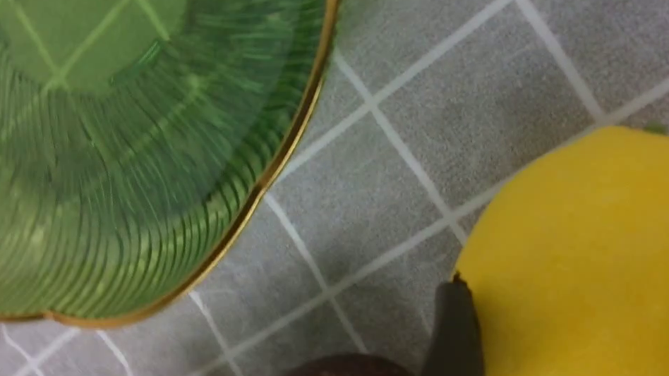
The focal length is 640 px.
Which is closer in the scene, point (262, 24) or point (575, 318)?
point (575, 318)

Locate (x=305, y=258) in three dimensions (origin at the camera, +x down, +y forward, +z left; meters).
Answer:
(0.022, 0.201, 0.009)

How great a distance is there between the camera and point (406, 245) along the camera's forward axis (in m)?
0.183

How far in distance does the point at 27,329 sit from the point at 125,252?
8.7cm

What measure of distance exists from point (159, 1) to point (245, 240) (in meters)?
0.081

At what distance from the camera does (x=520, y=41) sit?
15.6 centimetres

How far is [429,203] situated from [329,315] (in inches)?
2.01

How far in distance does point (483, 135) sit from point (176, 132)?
10.1cm

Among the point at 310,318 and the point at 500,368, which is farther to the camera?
the point at 310,318

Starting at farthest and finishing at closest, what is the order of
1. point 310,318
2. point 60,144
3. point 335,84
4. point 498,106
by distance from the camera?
1. point 60,144
2. point 310,318
3. point 335,84
4. point 498,106

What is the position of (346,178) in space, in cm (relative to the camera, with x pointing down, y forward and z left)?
(-0.3, 18.8, -0.3)

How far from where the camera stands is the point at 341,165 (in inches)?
7.39

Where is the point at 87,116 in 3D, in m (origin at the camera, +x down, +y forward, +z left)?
(-0.025, 0.230, 0.086)

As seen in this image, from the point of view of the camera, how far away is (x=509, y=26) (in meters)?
0.157

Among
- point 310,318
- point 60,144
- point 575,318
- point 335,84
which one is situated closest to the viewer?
point 575,318

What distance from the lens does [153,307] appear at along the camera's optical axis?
0.181 metres

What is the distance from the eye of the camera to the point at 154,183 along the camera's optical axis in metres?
0.220

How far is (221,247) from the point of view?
167 mm

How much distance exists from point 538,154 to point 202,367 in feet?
0.462

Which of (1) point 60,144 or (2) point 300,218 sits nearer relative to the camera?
(2) point 300,218

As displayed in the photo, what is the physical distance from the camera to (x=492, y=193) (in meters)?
0.168

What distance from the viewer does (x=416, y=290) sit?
18.5 centimetres

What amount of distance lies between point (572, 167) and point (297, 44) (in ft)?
0.284
